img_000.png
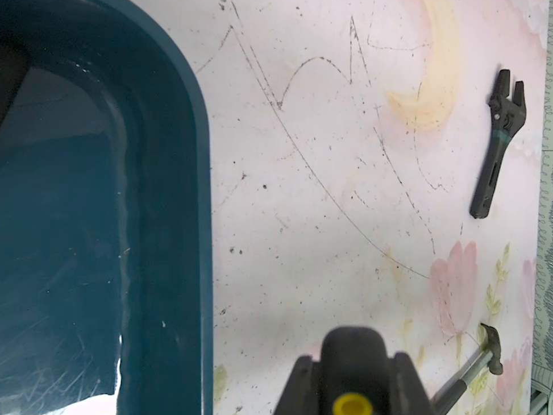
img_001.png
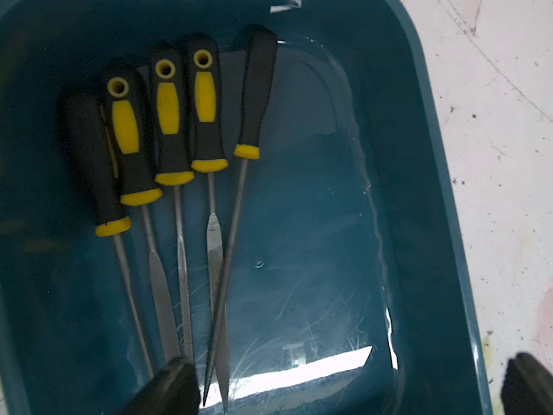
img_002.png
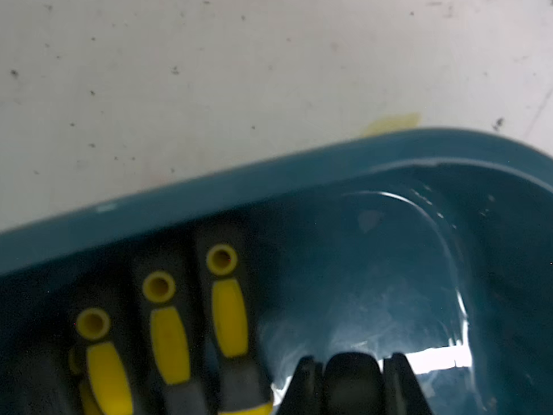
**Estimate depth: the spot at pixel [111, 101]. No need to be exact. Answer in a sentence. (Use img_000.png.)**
From where the picture was taken, the spot at pixel [111, 101] is about 8in away.

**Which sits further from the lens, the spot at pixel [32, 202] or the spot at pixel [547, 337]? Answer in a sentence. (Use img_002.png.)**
From the camera's viewpoint, the farther of the spot at pixel [547, 337] and the spot at pixel [32, 202] is the spot at pixel [32, 202].

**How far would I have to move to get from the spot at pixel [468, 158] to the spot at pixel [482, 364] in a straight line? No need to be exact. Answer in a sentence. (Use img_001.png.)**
The distance from the spot at pixel [468, 158] to the spot at pixel [482, 364] is 5in.

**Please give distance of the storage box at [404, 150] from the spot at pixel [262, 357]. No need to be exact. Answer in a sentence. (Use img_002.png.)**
Going straight from the storage box at [404, 150] to the spot at pixel [262, 357] covers 4in.

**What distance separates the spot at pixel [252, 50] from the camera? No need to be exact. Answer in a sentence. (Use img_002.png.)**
The range from the camera to the spot at pixel [252, 50] is 5in.

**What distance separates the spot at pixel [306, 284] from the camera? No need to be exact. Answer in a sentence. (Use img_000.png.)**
From the look of it, the spot at pixel [306, 284] is 11in from the camera.

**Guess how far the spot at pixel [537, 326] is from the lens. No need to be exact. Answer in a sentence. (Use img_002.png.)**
From where the picture was taken, the spot at pixel [537, 326] is about 4in away.

